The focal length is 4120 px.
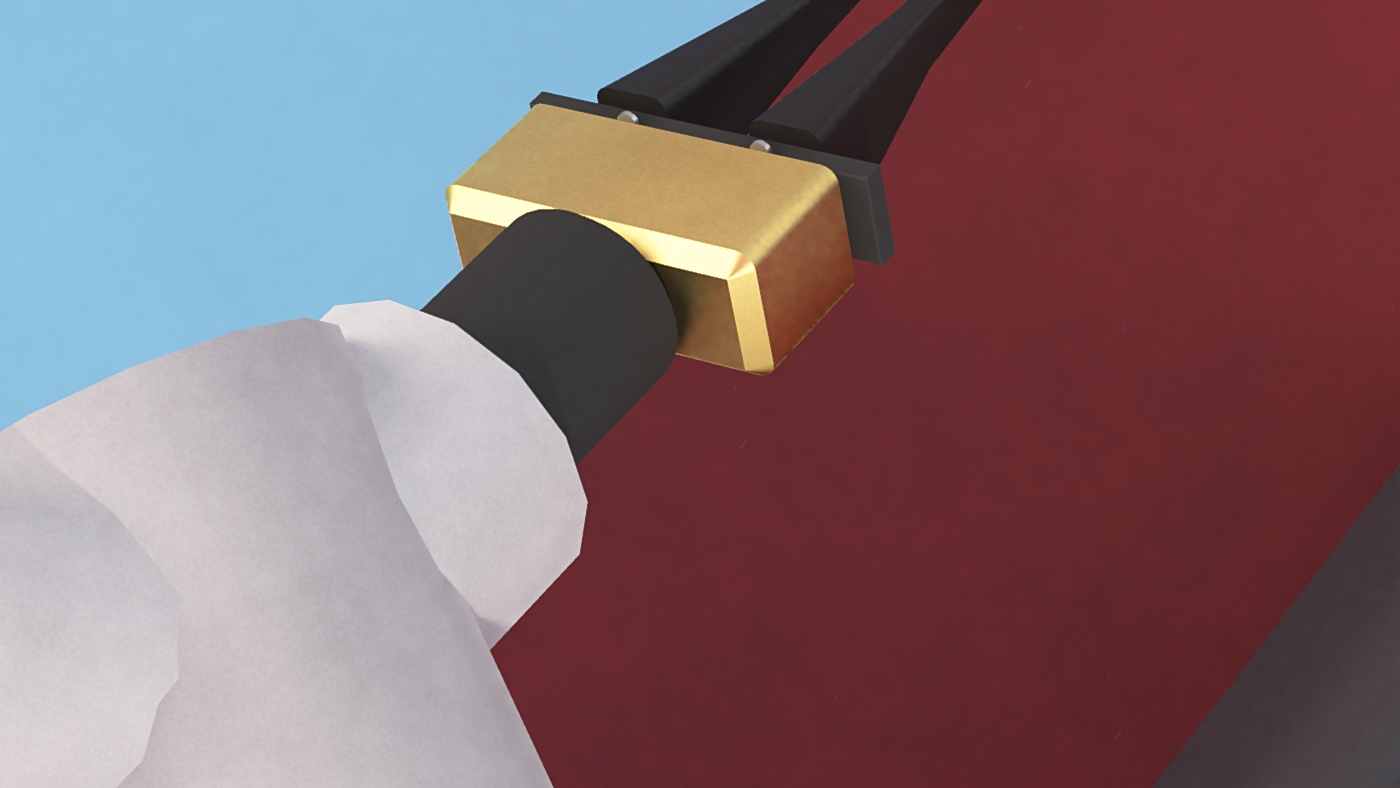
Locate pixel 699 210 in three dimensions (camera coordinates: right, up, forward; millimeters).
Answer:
(0, 37, 840)

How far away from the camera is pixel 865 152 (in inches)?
34.66

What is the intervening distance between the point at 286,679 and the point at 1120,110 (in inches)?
58.06

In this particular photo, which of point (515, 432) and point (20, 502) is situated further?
point (515, 432)

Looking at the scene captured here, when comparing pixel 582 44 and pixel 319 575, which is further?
pixel 582 44

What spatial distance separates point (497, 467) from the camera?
0.781 metres

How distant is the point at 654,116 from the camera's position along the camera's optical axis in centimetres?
88.0

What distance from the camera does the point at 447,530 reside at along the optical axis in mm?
770

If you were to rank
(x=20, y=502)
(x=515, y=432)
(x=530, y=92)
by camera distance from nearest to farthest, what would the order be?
1. (x=20, y=502)
2. (x=515, y=432)
3. (x=530, y=92)

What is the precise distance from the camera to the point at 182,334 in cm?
125.0

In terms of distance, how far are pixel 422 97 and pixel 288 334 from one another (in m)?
0.510

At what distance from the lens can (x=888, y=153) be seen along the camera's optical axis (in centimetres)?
215.7

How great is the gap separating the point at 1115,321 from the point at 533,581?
1371mm

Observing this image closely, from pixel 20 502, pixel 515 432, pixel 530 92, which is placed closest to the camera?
pixel 20 502

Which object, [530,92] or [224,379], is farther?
[530,92]

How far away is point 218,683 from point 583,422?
0.387 feet

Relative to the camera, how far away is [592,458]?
6.998 ft

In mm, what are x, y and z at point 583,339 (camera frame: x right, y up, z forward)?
(-23, 11, 817)

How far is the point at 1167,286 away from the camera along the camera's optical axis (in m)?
2.145

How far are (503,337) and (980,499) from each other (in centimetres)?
133.4

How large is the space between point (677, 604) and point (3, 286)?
902 mm

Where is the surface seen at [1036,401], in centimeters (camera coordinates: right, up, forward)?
(17.5, -0.4, 213.6)

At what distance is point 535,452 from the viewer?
78.7 cm
